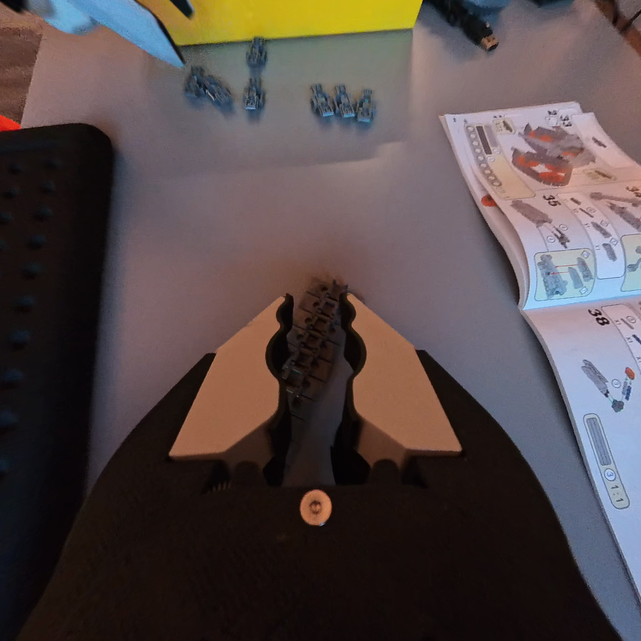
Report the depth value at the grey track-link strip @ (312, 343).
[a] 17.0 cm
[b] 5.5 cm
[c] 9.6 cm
a

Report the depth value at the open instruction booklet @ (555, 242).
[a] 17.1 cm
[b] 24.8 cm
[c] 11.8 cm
a

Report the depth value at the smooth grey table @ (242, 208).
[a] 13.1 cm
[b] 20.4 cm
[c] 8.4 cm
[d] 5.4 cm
b

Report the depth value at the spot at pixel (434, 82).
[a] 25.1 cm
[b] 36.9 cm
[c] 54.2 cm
a

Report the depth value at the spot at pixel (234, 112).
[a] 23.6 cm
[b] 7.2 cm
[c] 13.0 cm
a

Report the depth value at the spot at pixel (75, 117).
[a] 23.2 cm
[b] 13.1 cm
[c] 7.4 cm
a

